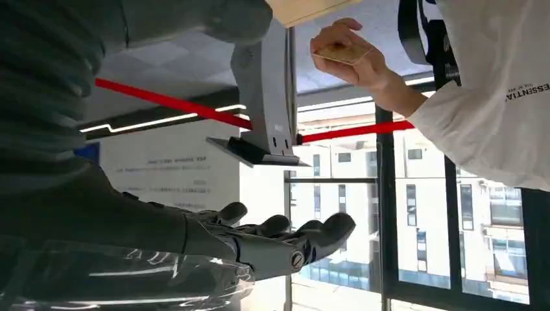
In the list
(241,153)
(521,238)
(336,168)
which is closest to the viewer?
(241,153)

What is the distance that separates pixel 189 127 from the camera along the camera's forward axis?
3.48 metres

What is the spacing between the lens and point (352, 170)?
365.5 cm

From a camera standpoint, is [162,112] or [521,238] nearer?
[521,238]

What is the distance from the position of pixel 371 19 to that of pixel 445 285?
2.74 meters

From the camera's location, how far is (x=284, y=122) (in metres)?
1.40

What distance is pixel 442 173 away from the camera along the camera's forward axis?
3.06 m

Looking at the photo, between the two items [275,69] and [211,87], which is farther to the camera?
[211,87]

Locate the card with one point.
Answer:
(342, 53)

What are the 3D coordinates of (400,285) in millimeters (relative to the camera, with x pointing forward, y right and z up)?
(3089, 1386, -1423)

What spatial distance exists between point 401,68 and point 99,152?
14.352 feet

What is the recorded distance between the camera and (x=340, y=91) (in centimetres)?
344.7

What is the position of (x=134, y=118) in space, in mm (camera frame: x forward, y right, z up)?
(4034, -2035, 557)

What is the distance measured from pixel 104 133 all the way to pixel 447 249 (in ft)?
15.88

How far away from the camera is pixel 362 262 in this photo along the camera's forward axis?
11.476ft

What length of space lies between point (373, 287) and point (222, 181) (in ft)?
7.33

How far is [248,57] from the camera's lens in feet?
4.40

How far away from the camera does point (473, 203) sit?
285.5 centimetres
